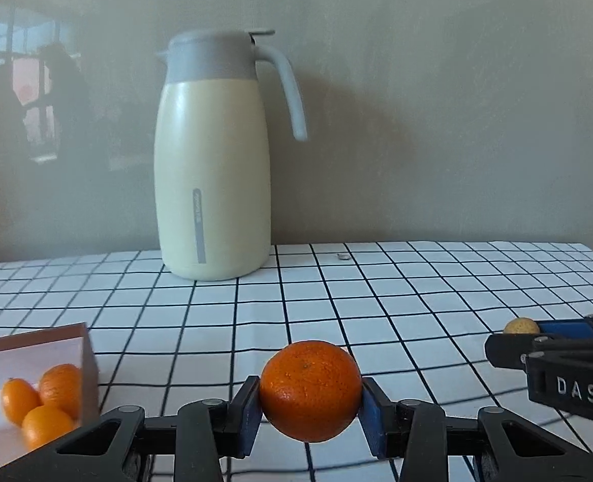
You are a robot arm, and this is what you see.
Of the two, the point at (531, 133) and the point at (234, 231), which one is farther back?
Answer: the point at (531, 133)
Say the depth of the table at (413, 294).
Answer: 39.3cm
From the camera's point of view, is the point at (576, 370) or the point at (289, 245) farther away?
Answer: the point at (289, 245)
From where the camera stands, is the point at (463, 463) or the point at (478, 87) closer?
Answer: the point at (463, 463)
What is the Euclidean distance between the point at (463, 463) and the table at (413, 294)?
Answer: 22.9cm
